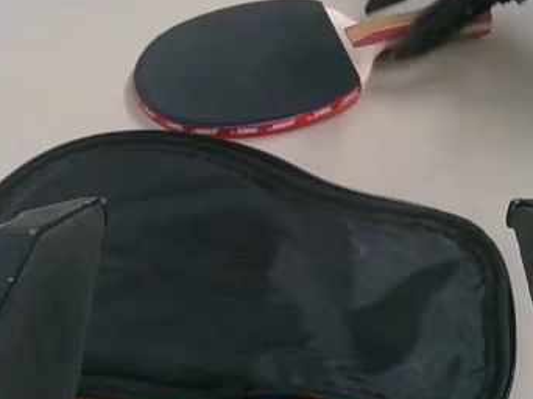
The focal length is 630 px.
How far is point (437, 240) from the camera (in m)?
0.296
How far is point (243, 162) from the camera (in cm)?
34.6
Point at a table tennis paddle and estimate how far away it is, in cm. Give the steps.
Pixel: (271, 66)
Edge pixels: (134, 84), (379, 53)
Size in pixels = √((379 − 134)² + (84 − 53)²) = 247 px
Real size ≈ 16.3 cm
Distance = focal length × real size ÷ size in pixels = 630 × 16.3 ÷ 247 = 41.6 cm
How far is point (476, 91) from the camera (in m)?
0.382
